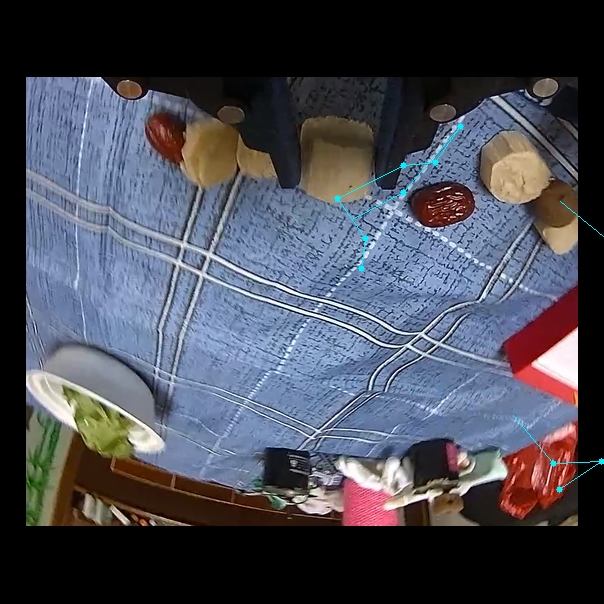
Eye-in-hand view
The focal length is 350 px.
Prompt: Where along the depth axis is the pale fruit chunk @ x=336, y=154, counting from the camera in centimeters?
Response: 11.4 cm

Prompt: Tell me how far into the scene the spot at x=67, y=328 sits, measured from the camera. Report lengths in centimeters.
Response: 25.9 cm

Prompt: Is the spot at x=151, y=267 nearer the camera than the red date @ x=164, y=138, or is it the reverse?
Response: The red date @ x=164, y=138

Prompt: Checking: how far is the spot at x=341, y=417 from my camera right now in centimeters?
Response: 30.6 cm

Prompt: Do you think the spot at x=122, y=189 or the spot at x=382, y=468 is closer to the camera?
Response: The spot at x=122, y=189

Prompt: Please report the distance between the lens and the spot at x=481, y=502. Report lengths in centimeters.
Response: 108.1 cm

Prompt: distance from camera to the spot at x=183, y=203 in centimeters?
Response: 16.2 cm

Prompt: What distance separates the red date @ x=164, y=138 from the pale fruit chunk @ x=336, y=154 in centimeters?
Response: 7.0 cm

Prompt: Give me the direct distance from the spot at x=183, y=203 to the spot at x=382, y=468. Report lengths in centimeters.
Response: 35.6 cm

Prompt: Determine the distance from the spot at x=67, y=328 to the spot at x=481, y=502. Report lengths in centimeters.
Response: 145.5 cm

